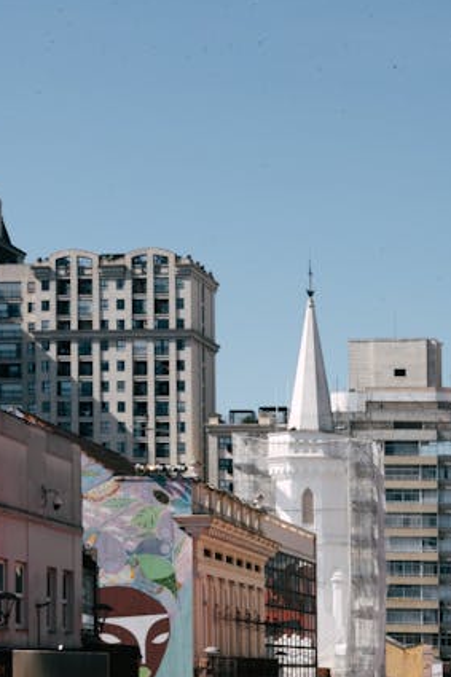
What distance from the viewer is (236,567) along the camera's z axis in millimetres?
67886

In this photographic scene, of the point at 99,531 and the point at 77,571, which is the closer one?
the point at 77,571

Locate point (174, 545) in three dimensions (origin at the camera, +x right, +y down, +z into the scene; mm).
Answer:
(-1389, 5631, 59791)

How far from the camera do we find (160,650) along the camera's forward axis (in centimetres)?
5896

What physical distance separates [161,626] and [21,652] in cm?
2255

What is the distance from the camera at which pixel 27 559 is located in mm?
40449

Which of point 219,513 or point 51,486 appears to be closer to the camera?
point 51,486

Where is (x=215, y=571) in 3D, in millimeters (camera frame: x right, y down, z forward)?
(-281, 6766, 63909)

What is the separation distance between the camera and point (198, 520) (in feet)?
199

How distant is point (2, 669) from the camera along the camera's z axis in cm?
3663

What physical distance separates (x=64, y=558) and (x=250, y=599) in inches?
1143

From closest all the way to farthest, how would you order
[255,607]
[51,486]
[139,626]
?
[51,486] → [139,626] → [255,607]

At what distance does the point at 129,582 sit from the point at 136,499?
7.46 feet

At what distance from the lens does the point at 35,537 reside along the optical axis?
41.1 meters

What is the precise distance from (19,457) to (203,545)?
21.7m

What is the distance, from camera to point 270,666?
69654 millimetres

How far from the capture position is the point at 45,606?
41308 mm

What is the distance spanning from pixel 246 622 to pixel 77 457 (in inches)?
1040

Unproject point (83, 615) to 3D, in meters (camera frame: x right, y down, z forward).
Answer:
(-2.95, 5.76, 45.68)

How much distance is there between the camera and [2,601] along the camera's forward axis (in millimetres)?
36433

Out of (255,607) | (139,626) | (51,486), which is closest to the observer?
(51,486)

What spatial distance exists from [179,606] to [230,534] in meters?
6.44

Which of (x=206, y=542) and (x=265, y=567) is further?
(x=265, y=567)
